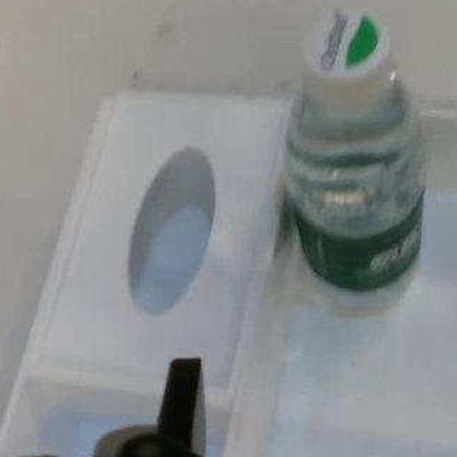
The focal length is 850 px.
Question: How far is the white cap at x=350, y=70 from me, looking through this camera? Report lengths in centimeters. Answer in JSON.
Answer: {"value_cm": 29.5}

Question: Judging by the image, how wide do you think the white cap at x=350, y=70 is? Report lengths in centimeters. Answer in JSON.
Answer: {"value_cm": 3.0}

